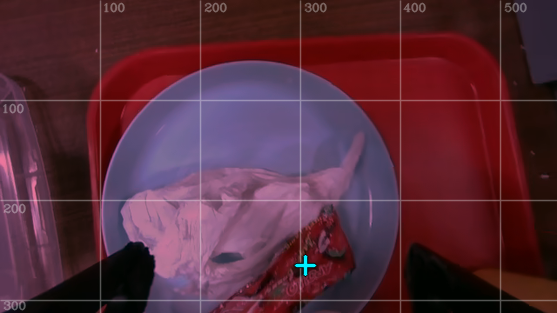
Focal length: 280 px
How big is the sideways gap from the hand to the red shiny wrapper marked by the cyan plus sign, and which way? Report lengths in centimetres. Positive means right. 1.6
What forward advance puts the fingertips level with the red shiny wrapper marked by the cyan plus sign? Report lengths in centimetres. 4.8
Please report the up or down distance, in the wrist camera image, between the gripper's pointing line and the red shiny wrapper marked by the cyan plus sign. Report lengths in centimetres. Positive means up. -5.6
